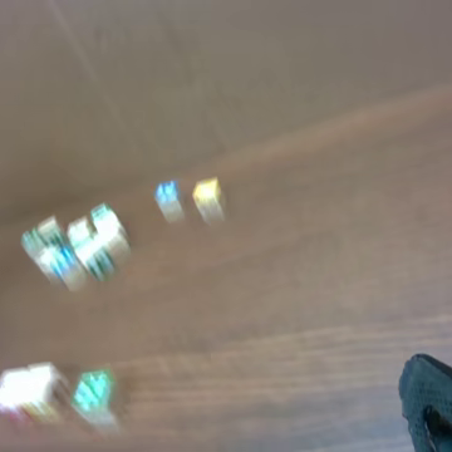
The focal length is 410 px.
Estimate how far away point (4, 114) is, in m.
0.682
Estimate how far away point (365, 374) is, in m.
0.272
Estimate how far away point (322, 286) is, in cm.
34.9
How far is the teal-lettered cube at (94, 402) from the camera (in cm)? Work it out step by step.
True size ≈ 4.8 cm
Edge pixels: (94, 372), (94, 425)
Size in pixels = 425 − 372 = 53 px
Distance = focal length × true size / size in pixels = 410 × 4.8 / 53 = 37.1 cm
